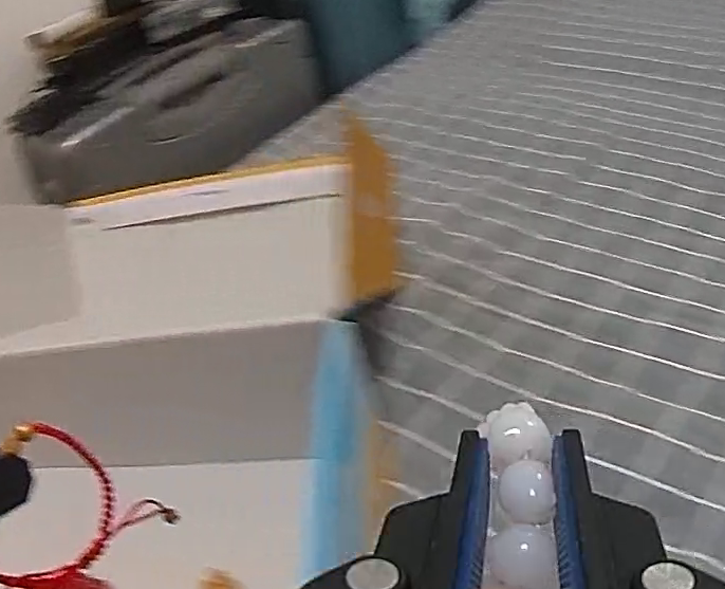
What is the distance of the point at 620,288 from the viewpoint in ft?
1.663

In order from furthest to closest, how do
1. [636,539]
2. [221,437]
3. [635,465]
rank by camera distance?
[221,437] > [635,465] > [636,539]

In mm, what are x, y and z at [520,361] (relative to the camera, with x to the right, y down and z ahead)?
(116, 49, 468)

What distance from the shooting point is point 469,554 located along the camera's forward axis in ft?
0.272

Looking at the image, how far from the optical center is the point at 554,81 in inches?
34.35

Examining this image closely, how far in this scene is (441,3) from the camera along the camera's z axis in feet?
3.531

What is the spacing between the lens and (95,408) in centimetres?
42.7

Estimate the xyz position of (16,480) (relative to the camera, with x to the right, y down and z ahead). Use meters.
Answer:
(-0.123, 0.061, 0.195)

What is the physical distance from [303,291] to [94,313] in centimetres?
23.2

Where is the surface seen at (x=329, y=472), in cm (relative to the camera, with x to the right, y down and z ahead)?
(-1.7, 8.0, 29.0)

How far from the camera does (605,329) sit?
47.2 centimetres

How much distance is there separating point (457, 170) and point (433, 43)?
1.438 ft

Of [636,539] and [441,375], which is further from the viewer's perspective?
[441,375]

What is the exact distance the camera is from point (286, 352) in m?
0.375

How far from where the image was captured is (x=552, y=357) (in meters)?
0.462

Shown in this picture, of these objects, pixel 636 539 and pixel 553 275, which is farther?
pixel 553 275

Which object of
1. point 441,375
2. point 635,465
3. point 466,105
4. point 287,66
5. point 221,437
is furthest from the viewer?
point 287,66

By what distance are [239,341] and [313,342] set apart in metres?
0.044

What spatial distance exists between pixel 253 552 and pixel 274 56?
0.755 metres

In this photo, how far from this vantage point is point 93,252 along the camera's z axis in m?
0.632

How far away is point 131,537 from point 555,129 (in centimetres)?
64.5

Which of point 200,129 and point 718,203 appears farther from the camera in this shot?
point 200,129

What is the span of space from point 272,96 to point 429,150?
310 mm
